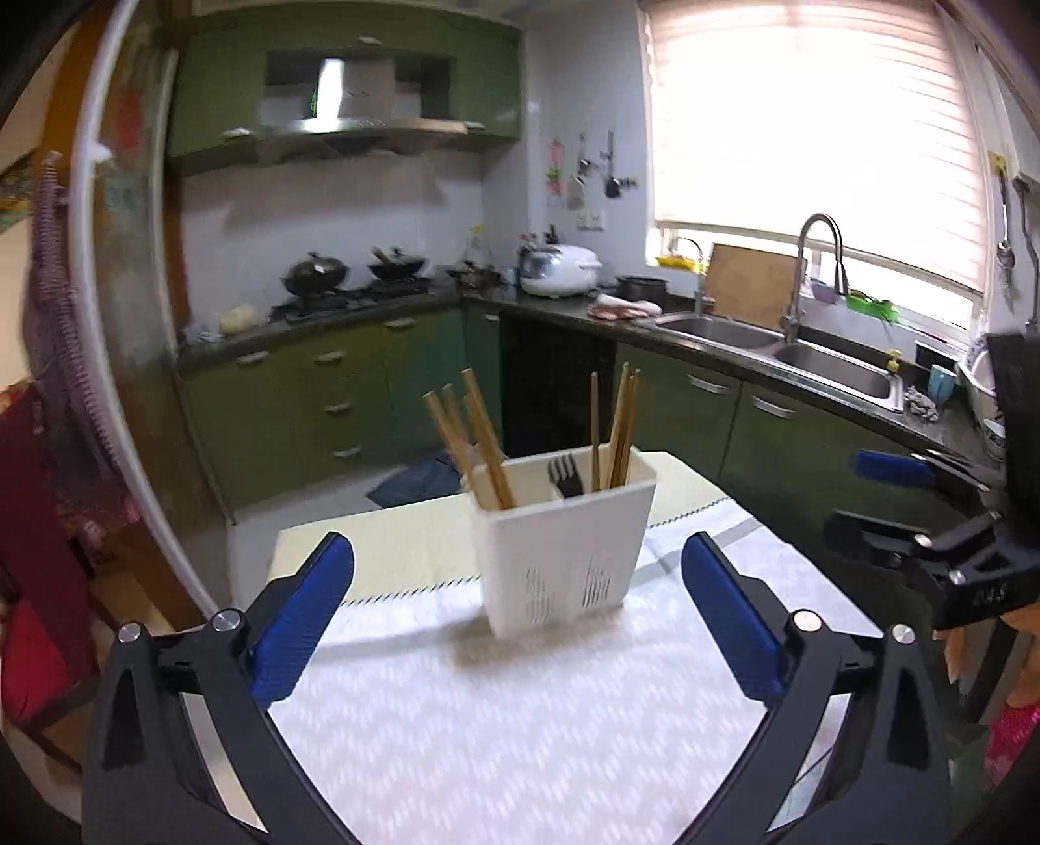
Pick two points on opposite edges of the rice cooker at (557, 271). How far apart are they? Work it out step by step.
Real size ≈ 31.7 cm
Edge pixels: (519, 271), (597, 271)
Size in pixels = 597 − 519 = 78 px
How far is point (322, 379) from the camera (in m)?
1.485
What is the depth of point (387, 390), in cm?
168.5
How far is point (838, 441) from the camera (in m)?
0.641
